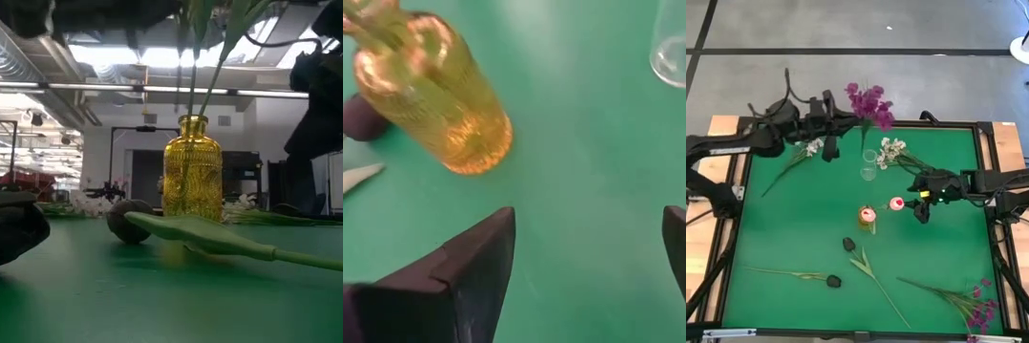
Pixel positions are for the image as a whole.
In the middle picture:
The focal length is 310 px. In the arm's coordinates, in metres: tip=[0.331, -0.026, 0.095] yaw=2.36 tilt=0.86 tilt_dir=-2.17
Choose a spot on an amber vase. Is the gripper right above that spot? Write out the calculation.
Amber vase: pixel (436, 91)
Where the gripper would land: (609, 272)
Error right in the image ≈ -0.082 m
Error up in the image ≈ 0.083 m
Image right, in the arm's axes = (cos(yaw), sin(yaw)) = (cos(2.36), sin(2.36)) = (-0.710, 0.704)
Image up, in the arm's axes = (-sin(yaw), cos(yaw)) = (-0.704, -0.710)
Move = error right · image right + error up · image up = -0.082 · (-0.710, 0.704) + 0.083 · (-0.704, -0.710) = (0.000, -0.117) m
New position = tip + move = (0.331, -0.026) + (0.000, -0.117) = (0.331, -0.143) m
Length of the move = √(0.000² + (-0.117)²) = 0.117 m
Lined up (within 0.02 m)? 0.117 ≥ 0.02, so no
